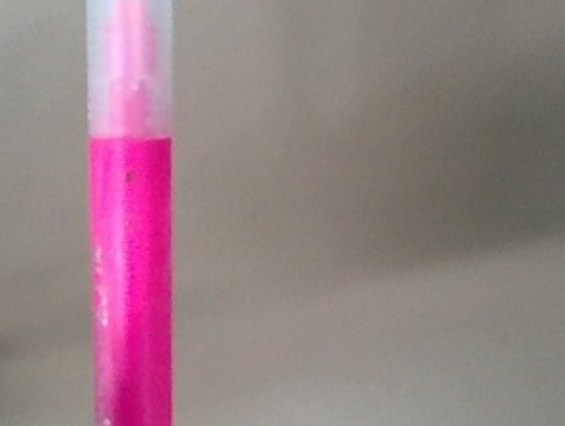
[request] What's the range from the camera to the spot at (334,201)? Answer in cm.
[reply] approximately 28.4 cm
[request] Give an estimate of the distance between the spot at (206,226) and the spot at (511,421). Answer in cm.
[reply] approximately 15.4 cm
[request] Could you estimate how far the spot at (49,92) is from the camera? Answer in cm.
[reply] approximately 27.2 cm
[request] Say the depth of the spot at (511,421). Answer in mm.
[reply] approximately 326 mm
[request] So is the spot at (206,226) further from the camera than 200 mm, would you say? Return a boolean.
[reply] true
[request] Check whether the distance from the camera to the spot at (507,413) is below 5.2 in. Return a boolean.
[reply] false
